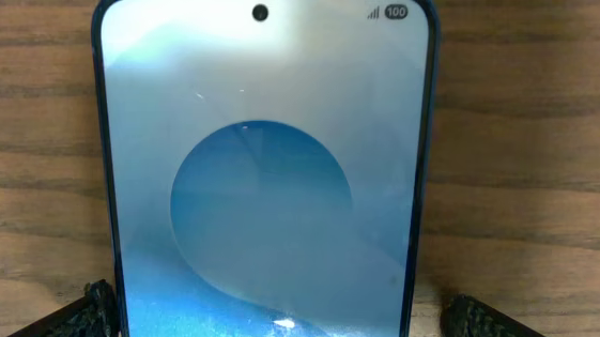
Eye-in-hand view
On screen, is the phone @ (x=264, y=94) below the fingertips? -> no
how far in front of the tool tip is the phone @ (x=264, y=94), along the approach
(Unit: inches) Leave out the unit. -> 0.3
